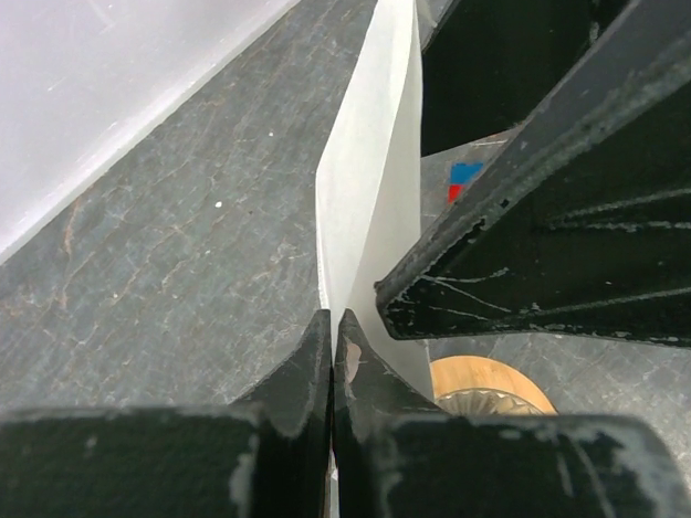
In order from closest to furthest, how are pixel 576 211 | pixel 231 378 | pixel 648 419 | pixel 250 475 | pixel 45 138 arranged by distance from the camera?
1. pixel 250 475
2. pixel 576 211
3. pixel 648 419
4. pixel 231 378
5. pixel 45 138

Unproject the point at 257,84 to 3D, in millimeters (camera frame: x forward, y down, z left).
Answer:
(560, -205, 104)

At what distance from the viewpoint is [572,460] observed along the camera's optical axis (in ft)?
0.104

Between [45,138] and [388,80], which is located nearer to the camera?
[388,80]

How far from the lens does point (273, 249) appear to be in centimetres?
49.7

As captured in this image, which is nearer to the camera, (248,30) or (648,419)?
(648,419)

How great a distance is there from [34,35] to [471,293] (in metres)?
0.551

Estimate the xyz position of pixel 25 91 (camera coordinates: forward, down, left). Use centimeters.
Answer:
(49.5, -17.7, 33.6)

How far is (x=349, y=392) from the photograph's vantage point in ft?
0.275

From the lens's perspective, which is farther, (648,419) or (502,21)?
(648,419)

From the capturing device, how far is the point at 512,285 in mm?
82

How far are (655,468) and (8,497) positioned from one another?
1.65 inches

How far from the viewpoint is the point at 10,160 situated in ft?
1.769

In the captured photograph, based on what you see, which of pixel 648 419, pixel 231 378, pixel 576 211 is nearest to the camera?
pixel 576 211

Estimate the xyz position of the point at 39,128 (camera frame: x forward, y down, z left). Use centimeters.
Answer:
(53.2, -14.7, 34.6)

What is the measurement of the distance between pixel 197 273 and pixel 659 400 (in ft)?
1.440

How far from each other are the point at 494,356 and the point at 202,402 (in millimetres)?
284

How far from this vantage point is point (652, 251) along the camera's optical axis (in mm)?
70

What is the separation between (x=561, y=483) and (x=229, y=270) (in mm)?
493

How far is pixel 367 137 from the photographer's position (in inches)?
4.93

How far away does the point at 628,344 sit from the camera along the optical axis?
0.386 m

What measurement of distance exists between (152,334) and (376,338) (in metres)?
0.445

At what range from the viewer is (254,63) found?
0.569 metres
